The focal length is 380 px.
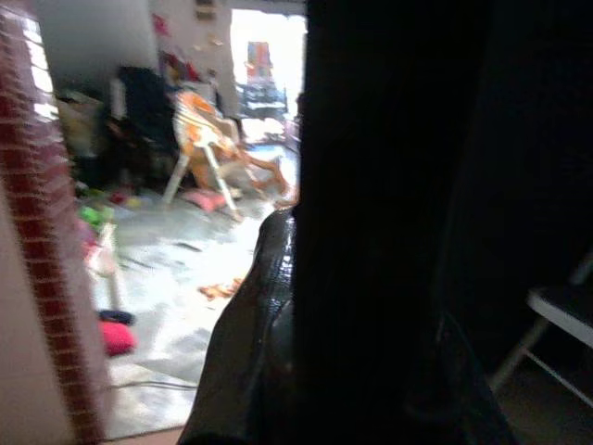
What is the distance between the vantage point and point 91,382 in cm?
96.6

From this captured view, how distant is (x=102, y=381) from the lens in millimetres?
1053

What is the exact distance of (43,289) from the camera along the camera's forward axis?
2.789 feet

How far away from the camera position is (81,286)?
0.964 metres

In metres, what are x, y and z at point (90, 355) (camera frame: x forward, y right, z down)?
(0.980, -0.541, 0.351)

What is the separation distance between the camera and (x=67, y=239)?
90.4cm

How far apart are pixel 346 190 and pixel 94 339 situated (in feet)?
3.798

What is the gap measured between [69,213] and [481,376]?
1.056m

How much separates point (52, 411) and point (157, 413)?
275mm

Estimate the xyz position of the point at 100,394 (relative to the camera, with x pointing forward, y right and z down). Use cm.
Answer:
(102.2, -53.6, 47.2)

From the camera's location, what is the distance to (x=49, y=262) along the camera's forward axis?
32.81 inches

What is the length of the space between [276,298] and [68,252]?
100.2 centimetres

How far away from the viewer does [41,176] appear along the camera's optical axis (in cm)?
79.6

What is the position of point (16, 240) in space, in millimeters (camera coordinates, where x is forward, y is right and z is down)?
(807, -603, 42)

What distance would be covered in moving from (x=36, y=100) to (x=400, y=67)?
977 mm

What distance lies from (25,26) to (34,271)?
1.715 feet

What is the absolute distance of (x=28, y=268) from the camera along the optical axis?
0.830 m

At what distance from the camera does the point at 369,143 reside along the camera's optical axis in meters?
0.058
